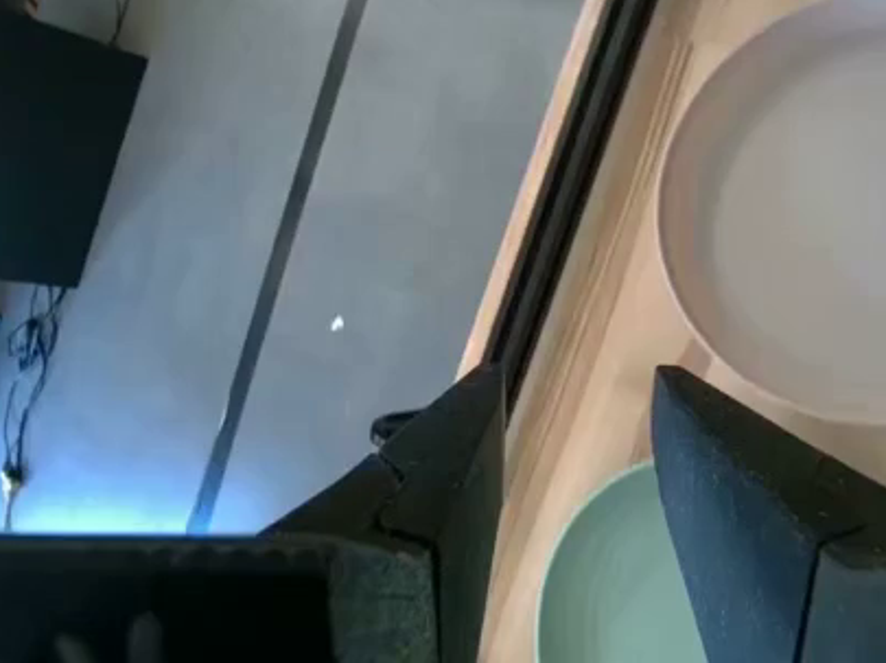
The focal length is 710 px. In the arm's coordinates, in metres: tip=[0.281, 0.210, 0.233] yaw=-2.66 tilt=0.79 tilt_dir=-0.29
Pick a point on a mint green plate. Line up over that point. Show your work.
Mint green plate: at (613, 600)
Where the gripper would land: (877, 394)
Gap right in the picture ≈ -0.126 m
Gap up in the picture ≈ -0.101 m
Picture right, in the arm's axes = (cos(yaw), sin(yaw)) = (cos(-2.66), sin(-2.66)) = (-0.886, -0.463)
Picture up, in the arm's axes = (-sin(yaw), cos(yaw)) = (0.463, -0.886)
Move = gap right · picture right + gap up · picture up = -0.126 · (-0.886, -0.463) + (-0.101) · (0.463, -0.886) = (0.065, 0.148) m
Goal = tip + move = (0.281, 0.210) + (0.065, 0.148) = (0.346, 0.358) m
Length of the move = √(0.065² + 0.148²) = 0.162 m
Lined up already (within 0.02 m)? 0.162 ≥ 0.02, so no
